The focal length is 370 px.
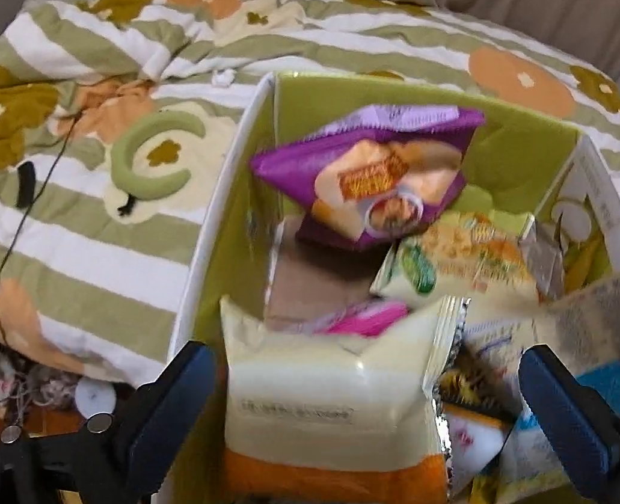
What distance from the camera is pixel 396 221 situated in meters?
0.215

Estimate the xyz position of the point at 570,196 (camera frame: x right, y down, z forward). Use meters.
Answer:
(0.207, -0.044, 0.242)

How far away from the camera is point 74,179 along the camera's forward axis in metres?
0.553

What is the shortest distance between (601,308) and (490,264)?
0.259 ft

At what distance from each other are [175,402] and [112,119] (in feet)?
2.345

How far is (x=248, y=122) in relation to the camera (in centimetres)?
20.1

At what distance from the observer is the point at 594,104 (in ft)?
2.437

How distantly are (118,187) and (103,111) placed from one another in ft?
0.710

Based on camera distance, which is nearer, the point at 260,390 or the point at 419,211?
the point at 260,390

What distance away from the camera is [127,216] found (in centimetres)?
53.6

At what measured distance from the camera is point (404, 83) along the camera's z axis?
0.749ft

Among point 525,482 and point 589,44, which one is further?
point 589,44

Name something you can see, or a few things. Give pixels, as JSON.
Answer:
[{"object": "cream-and-orange snack packet", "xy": [336, 415]}]

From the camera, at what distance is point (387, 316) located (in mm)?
189

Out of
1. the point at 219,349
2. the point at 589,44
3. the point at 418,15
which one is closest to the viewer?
the point at 219,349

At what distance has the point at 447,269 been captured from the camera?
214mm

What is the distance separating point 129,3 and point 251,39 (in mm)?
359

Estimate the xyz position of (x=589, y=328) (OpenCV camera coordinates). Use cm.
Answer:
(13.8, 4.0, 14.5)
